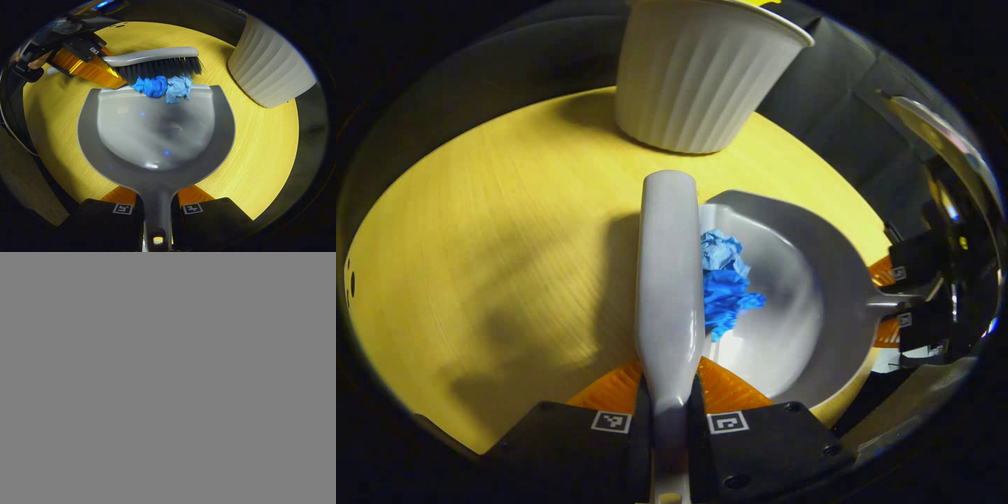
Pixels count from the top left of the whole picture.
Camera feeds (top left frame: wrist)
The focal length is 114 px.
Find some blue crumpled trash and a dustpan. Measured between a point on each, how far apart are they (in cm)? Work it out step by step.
Blue crumpled trash: pixel (163, 87), depth: about 16.5 cm
Dustpan: pixel (154, 145), depth: about 16.4 cm
Gap in the image plane: about 10.0 cm
Depth gap = 16.5 - 16.4 = 0.1 cm
Straight-line distance = sqrt(gap in the image plane^2 + depth gap^2) = sqrt(10.0^2 + 0.1^2) = 10.0 cm
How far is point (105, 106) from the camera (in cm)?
17.9
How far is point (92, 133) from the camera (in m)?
0.153
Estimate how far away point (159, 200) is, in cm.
8.5
